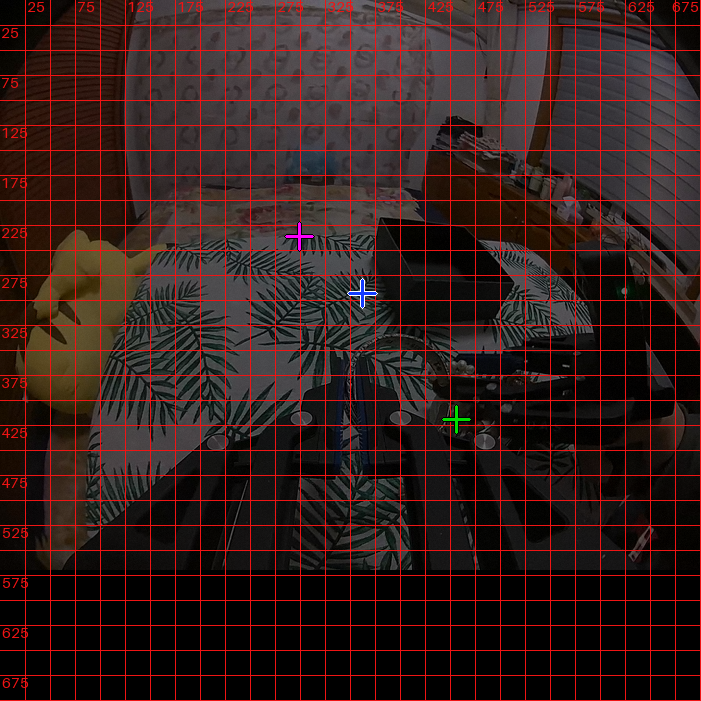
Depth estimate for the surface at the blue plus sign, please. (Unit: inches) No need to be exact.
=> About 12 inches
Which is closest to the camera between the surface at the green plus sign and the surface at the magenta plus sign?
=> The surface at the green plus sign
